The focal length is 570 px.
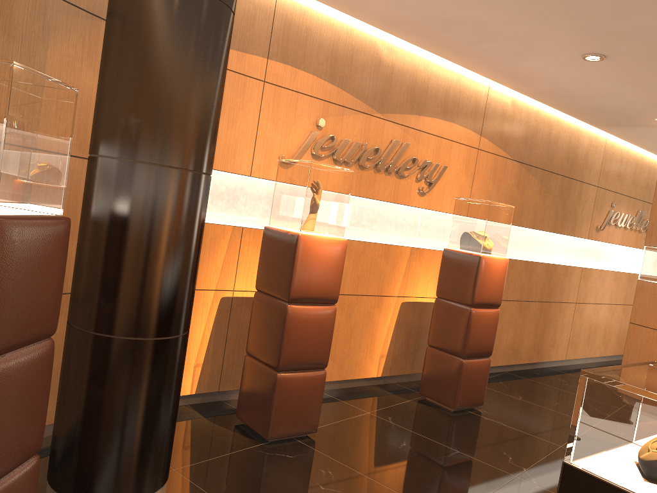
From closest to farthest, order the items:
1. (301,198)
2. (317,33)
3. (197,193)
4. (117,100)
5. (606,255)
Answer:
(117,100) → (197,193) → (301,198) → (317,33) → (606,255)

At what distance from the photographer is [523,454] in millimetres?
4563

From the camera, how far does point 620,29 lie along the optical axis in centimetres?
413

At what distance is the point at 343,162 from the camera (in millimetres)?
5056

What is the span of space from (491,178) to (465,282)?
66.0 inches

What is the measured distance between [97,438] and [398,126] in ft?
12.5

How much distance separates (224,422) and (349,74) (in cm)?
305

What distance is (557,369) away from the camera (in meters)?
7.91

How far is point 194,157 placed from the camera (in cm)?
279

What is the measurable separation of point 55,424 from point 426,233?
3990 millimetres

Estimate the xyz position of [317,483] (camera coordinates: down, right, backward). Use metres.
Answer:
(1.47, -0.07, -3.54)

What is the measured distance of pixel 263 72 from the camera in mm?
4423

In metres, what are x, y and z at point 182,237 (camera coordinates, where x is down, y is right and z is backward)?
(-0.05, -0.72, -2.81)

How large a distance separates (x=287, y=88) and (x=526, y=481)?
3461 millimetres

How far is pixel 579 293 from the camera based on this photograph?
8.10 metres

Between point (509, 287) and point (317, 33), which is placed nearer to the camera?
point (317, 33)

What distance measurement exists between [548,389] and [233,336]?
161 inches

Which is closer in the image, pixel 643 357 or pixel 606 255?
pixel 643 357

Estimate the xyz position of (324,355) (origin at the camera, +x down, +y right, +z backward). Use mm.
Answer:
(795, -30, -4159)

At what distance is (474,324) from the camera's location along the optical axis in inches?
207

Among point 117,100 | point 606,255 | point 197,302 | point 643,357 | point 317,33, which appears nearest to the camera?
point 117,100

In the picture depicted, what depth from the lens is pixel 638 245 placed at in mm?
9089

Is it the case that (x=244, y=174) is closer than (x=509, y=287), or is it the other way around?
(x=244, y=174)
